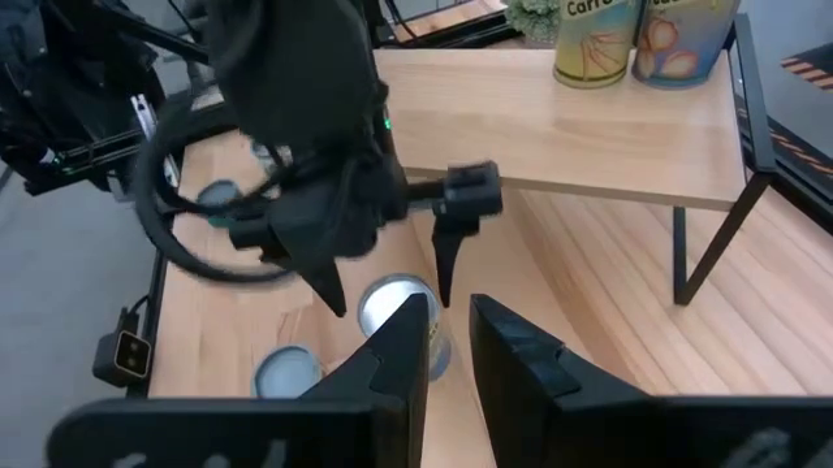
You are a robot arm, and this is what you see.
Straight-line range from the fingertips to the can at pixel x=596, y=27: 336 mm.
